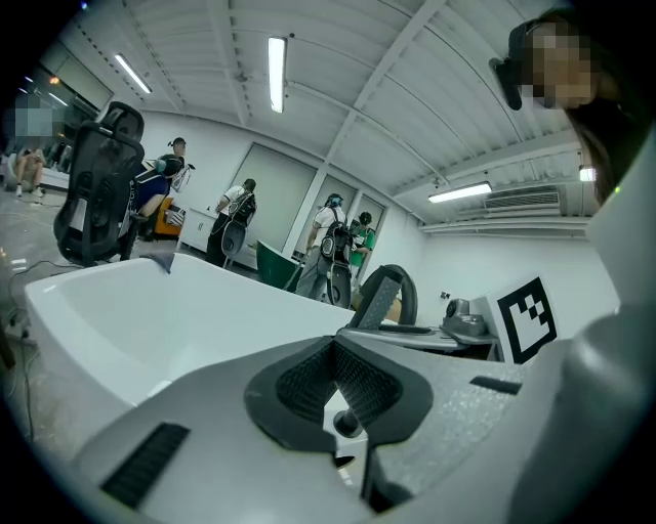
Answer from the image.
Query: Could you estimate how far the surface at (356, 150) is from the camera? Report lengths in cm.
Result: ~260.7 cm.
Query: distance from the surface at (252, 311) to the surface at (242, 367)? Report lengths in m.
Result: ~0.645 m.
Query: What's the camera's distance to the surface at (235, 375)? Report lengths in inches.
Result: ~2.8 in.
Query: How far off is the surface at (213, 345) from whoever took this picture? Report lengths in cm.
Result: ~40.4 cm.
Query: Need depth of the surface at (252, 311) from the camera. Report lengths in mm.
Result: ~628 mm.
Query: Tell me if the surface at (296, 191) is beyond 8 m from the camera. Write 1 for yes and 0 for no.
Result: 0
